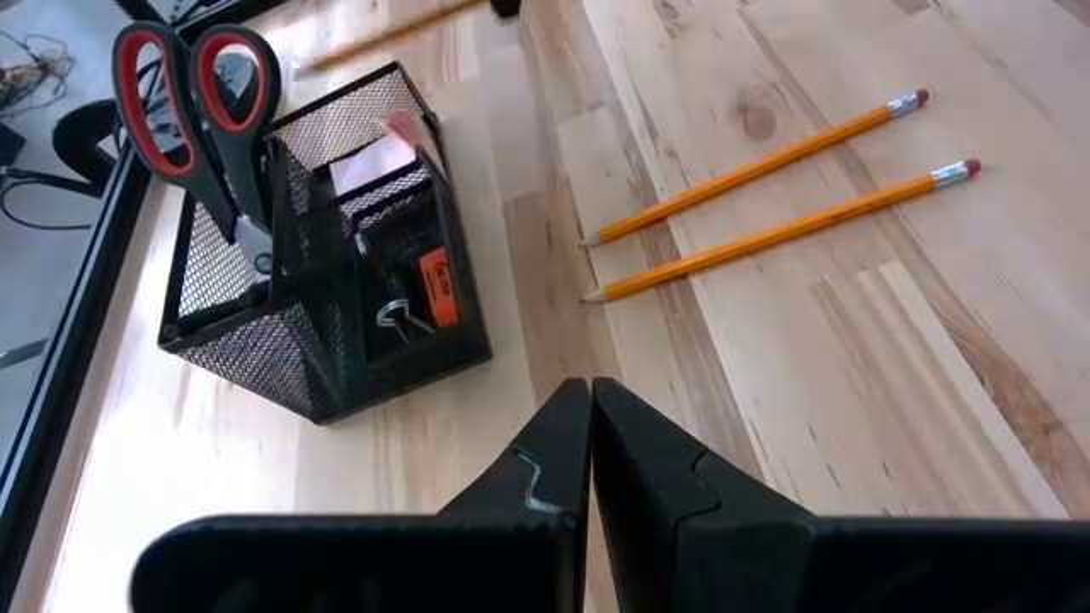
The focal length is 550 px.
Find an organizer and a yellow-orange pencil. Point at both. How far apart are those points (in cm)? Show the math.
Organizer: pixel (281, 332), depth: about 23.4 cm
Yellow-orange pencil: pixel (959, 171), depth: about 24.8 cm
Offset in the image plane: about 30.9 cm
Depth offset = 24.8 - 23.4 = 1.4 cm
Distance = sqrt(offset in the image plane^2 + depth offset^2) = sqrt(30.9^2 + 1.4^2) = 30.9 cm
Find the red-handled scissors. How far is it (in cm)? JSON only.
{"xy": [213, 167], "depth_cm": 25.6}
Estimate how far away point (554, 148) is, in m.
0.347
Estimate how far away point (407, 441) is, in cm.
27.9
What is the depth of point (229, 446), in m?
0.315
